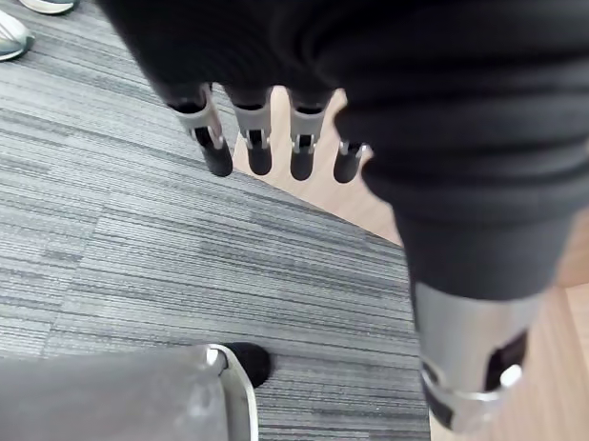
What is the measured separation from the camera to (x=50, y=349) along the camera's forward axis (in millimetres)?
374

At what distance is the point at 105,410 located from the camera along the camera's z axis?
14.1 centimetres

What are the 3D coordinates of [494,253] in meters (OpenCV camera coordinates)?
(0.032, 0.005, 0.045)

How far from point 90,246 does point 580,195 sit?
1.720ft

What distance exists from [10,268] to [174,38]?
0.499 metres

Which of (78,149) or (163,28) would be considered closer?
(163,28)

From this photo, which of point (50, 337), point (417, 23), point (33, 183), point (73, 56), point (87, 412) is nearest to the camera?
point (417, 23)

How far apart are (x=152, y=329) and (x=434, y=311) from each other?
445 millimetres

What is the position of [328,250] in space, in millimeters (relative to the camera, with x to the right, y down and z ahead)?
(65, 57, 549)

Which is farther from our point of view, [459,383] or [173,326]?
[173,326]

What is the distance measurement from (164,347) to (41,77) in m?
0.523

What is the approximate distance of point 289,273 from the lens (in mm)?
507

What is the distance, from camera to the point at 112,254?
439 millimetres

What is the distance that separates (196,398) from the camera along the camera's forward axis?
15.7 centimetres

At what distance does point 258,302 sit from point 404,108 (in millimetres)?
459

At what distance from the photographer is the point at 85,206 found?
0.456 m

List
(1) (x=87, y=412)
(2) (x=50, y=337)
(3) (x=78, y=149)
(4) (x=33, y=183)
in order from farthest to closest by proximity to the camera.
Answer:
(3) (x=78, y=149)
(4) (x=33, y=183)
(2) (x=50, y=337)
(1) (x=87, y=412)

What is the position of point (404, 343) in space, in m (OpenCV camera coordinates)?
(0.203, 0.227, 0.523)

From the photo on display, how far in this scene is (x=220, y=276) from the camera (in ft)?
1.546

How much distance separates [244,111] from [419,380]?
55.8 centimetres

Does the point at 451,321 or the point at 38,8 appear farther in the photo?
the point at 38,8

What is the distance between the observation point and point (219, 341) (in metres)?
0.434

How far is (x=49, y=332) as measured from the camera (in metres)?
0.380
